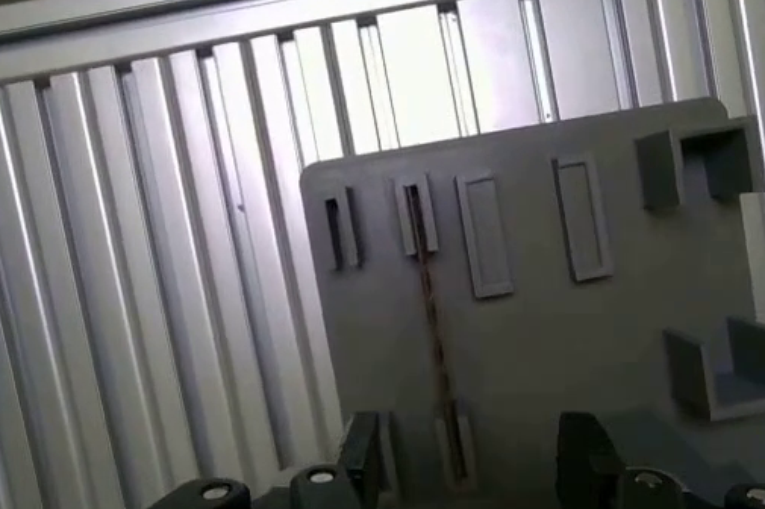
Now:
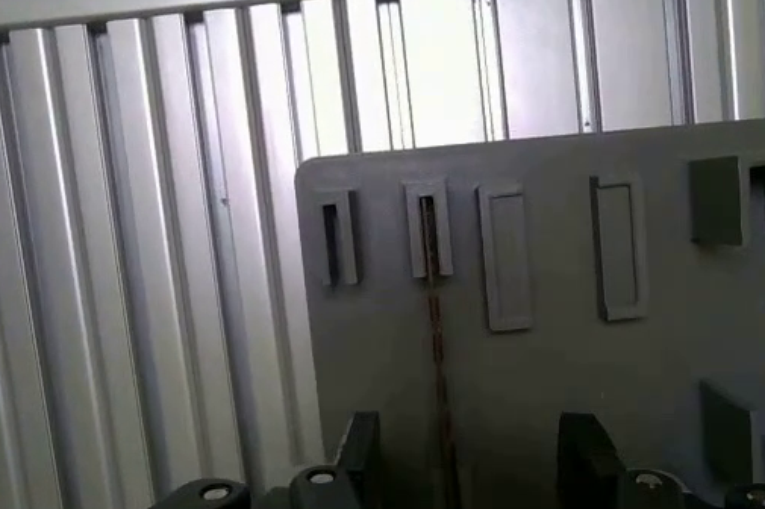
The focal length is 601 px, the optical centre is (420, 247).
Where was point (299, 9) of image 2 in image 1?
[292, 38]
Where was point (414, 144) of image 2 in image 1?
[399, 144]
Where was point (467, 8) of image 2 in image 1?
[435, 25]
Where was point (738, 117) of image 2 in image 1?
[676, 99]
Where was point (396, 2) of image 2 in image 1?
[374, 25]
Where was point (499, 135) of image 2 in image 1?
[472, 131]
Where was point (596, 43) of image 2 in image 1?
[547, 46]
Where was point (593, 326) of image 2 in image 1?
[566, 288]
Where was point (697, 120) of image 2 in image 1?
[641, 104]
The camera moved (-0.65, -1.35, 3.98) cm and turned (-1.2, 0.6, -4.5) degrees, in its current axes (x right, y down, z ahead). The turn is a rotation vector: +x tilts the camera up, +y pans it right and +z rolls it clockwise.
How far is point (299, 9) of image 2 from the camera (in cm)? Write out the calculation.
Same point in image 1: (292, 38)
Lens distortion: small
With the camera's turn undone = (292, 38) rotated by (1.2, -0.6, 4.5) degrees = (302, 14)
Shift in y = 14 − 9 = 5 px, too small to triangulate
Depth ≈ 24.5 cm
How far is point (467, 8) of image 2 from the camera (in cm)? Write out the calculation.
Same point in image 1: (435, 25)
Lens distortion: small
With the camera's turn undone = (435, 25) rotated by (1.2, -0.6, 4.5) degrees = (447, 12)
Shift in x = 447 − 467 = -20 px
Pixels from centre = 447 − 420 = 27 px
Depth = (focal length × move right − pixels from centre × move ahead) / shift = (601 × (-0.65) − 27 × 3.98) / (-20) = (-390.65 − 107.46) / (-20) = -498.11 / (-20) = 24.9 cm
